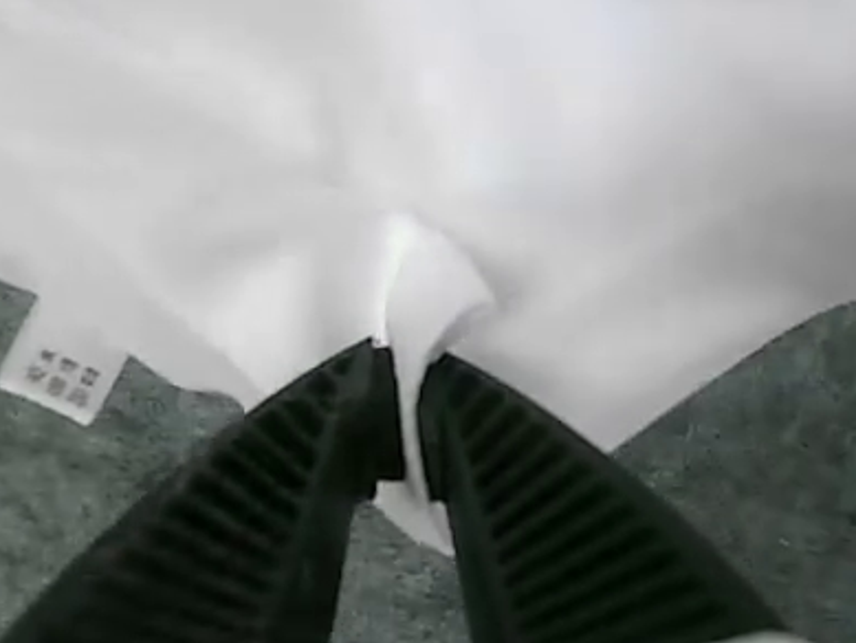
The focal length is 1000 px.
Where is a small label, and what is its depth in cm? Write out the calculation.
Pixel: (62, 373)
Opposite edges: (14, 338), (111, 389)
Apparent size = √((111 - 14)² + (389 - 338)²) = 110 px
Physical size ≈ 2.0 cm
Distance from the camera = focal length × physical size / apparent size = 1000 × 2.0 / 110 = 18.2 cm
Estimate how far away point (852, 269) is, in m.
0.159
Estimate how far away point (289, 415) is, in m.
0.116
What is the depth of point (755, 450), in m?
0.189
